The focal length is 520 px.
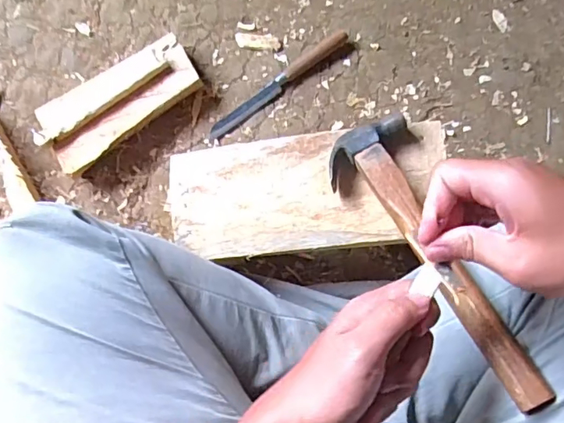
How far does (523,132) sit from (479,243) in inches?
15.53

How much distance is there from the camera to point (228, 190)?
1.709ft

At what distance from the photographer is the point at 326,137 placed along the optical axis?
1.724 feet

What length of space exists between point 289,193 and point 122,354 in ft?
0.706

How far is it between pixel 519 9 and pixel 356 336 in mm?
568

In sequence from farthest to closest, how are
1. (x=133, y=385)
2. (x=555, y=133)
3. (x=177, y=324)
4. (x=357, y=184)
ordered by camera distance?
(x=555, y=133) → (x=357, y=184) → (x=177, y=324) → (x=133, y=385)

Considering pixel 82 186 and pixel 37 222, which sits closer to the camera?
pixel 37 222

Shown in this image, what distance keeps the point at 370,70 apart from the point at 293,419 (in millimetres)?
482

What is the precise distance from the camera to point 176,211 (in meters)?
0.523

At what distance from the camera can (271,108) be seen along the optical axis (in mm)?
663

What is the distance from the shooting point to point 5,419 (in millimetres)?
375

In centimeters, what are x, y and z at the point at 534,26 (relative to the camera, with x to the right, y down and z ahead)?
(32.7, -23.9, 67.4)

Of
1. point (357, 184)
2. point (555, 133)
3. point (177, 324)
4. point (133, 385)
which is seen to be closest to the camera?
point (133, 385)

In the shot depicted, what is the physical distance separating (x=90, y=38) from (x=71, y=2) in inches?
2.26

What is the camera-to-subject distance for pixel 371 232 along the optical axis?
501mm

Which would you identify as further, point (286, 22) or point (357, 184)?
point (286, 22)

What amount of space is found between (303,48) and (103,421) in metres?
0.494

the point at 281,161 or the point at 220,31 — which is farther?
the point at 220,31

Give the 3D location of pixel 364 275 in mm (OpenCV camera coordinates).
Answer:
(100, 77, 630)

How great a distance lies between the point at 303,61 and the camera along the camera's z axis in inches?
25.75

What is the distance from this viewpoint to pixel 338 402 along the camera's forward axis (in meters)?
0.303

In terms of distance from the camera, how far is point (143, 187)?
2.152 ft

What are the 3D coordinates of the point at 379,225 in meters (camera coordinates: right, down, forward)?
(0.093, 0.014, 0.499)
